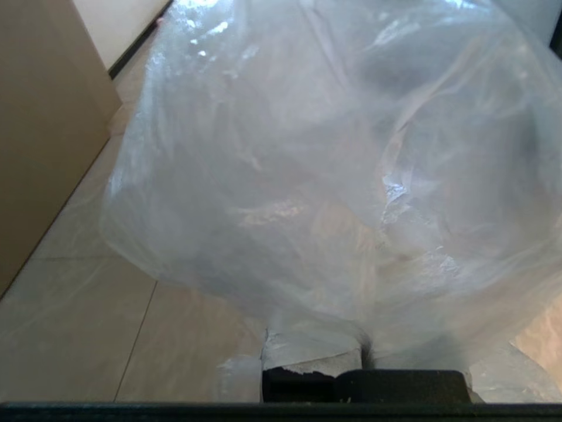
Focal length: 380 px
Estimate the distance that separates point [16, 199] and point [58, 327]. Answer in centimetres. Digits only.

38.1

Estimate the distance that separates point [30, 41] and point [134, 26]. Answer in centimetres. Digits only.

111.1

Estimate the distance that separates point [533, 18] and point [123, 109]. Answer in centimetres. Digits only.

151.5

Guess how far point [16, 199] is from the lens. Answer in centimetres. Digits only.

104.8

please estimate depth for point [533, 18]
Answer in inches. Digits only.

19.2

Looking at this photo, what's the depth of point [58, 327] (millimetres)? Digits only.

900

